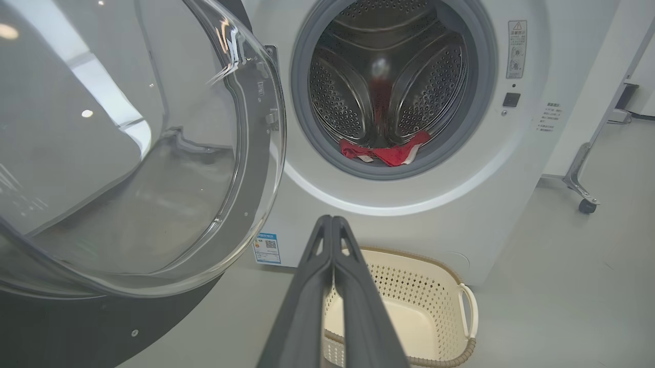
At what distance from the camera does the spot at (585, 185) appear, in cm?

112.4

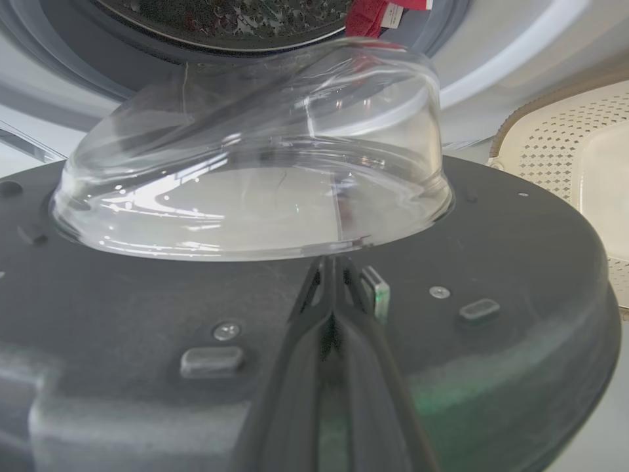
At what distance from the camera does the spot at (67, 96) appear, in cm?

33.1

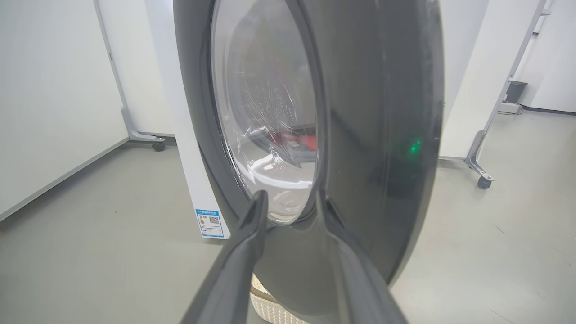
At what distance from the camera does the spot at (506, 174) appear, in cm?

114.0

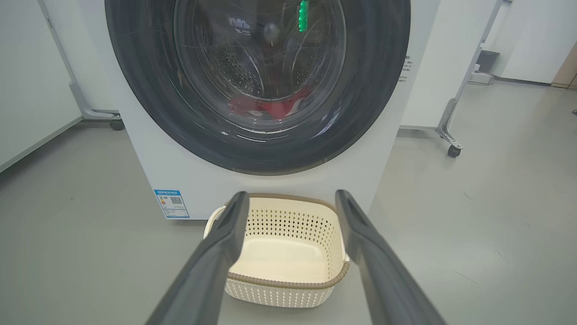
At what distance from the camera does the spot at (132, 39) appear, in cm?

34.2

